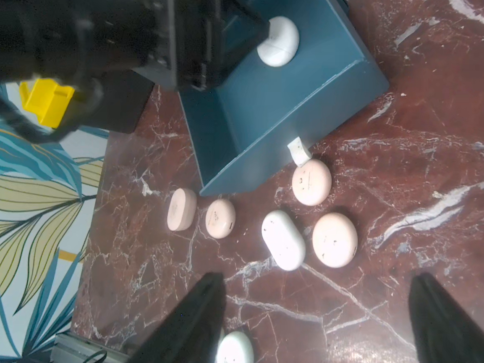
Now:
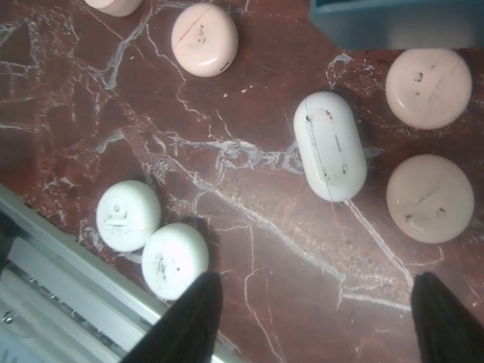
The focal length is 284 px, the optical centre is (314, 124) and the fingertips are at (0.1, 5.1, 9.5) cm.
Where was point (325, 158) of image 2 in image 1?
[275, 246]
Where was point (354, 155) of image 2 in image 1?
[293, 236]
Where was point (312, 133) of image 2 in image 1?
[267, 236]
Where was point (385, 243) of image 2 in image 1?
[333, 281]
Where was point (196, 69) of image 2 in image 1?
[219, 234]
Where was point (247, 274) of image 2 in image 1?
[275, 350]
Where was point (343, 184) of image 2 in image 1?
[289, 255]
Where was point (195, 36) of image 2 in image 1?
[213, 218]
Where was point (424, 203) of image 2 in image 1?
[326, 242]
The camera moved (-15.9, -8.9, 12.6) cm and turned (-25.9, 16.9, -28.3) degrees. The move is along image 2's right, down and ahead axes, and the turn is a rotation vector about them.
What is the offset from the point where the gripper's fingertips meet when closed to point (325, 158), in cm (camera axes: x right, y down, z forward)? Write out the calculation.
In image 1: (275, 246)
Lens distortion: small
Corrected for the turn = (275, 246) rotated by (25.9, -16.9, 28.3) degrees = (166, 65)
Shift in x = 166 - 325 = -159 px
Pixels from centre = 166 - 314 = -148 px
Depth = (focal length * move right - pixels from centre * move ahead) / shift = (284 * (-15.9) - (-148) * 12.6) / (-159) = (-4515.6 - (-1864.8)) / (-159) = -2650.8 / (-159) = 16.7 cm
Right of the camera = (x - centre x) * depth / focal length = (325 - 314) * 16.7 / 284 = 0.6 cm
Down from the camera = (y - centre y) * depth / focal length = (158 - 124) * 16.7 / 284 = 2.0 cm
From the fingertips = (right, down, depth) - fingertips = (0.6, 2.0, 16.7) - (0.1, 5.1, 9.5) = (0.5, -3.1, 7.2) cm
If I closed now, would that point be between the fingertips? no
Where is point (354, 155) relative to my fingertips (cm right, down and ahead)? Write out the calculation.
In image 1: (293, 236)
Lens distortion: small
Corrected for the turn = (293, 236) rotated by (25.9, -16.9, 28.3) degrees = (189, 65)
Shift in x = 189 - 354 = -165 px
Pixels from centre = 189 - 314 = -125 px
Depth = (focal length * move right - pixels from centre * move ahead) / shift = (284 * (-15.9) - (-125) * 12.6) / (-165) = (-4515.6 - (-1575)) / (-165) = -2940.6 / (-165) = 17.8 cm
Right of the camera: about 2.6 cm
Down from the camera: about 1.8 cm
From the fingertips = (right, down, depth) - fingertips = (2.6, 1.8, 17.8) - (0.1, 5.1, 9.5) = (2.5, -3.3, 8.3) cm
If I closed now, would that point be between the fingertips? no
